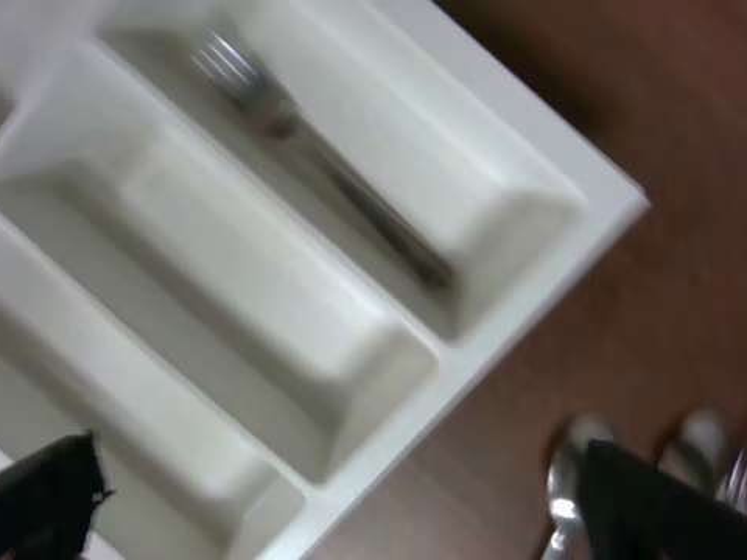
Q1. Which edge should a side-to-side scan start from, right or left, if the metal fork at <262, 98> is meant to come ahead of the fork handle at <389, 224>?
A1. left

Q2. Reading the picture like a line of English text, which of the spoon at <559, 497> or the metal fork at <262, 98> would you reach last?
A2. the spoon

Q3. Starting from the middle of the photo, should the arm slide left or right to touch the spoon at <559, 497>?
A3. right

